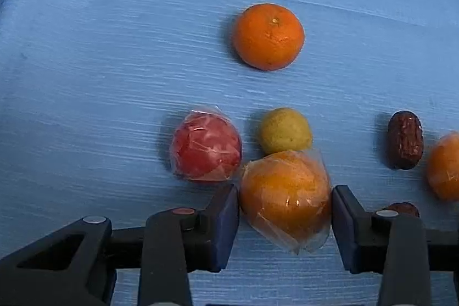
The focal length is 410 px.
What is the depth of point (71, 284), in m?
0.062
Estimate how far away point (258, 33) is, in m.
0.208
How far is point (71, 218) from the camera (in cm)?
15.7
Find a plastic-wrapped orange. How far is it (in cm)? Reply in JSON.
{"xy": [456, 165], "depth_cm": 20.8}
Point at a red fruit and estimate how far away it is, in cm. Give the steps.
Location: (206, 143)
Edges: (171, 146), (241, 146)
Apparent span = 241 - 171 = 70 px
True span ≈ 3.1 cm
Depth = focal length × true span / apparent span = 410 × 3.1 / 70 = 18.2 cm
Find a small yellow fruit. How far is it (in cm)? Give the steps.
Location: (285, 131)
Edges: (258, 133), (309, 126)
Apparent span = √((309 - 258)² + (133 - 126)²) = 51 px
True span ≈ 2.5 cm
Depth = focal length × true span / apparent span = 410 × 2.5 / 51 = 20.1 cm
